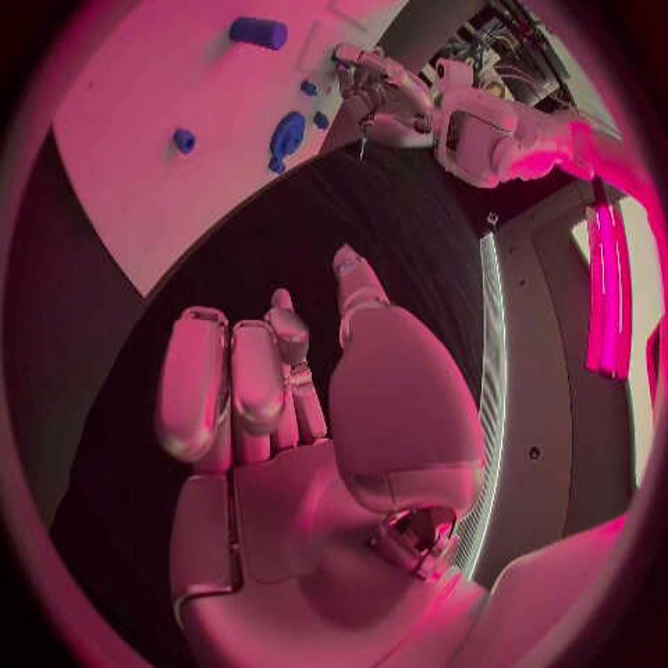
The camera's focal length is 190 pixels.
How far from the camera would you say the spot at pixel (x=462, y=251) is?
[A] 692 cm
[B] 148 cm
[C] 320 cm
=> [B]
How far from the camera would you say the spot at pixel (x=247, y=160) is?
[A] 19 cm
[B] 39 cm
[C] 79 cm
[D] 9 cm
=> [A]
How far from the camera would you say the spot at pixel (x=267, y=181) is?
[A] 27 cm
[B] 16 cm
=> [A]
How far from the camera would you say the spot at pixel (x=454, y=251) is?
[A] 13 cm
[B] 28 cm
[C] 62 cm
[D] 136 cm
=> [D]
